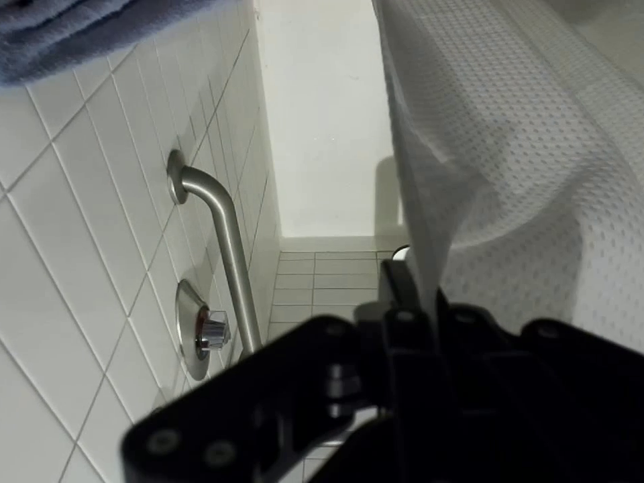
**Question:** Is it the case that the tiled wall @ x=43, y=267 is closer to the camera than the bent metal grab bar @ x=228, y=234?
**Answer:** yes

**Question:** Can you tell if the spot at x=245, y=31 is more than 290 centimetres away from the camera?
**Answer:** no

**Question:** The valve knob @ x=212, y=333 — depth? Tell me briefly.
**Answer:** That's 80.3 centimetres.

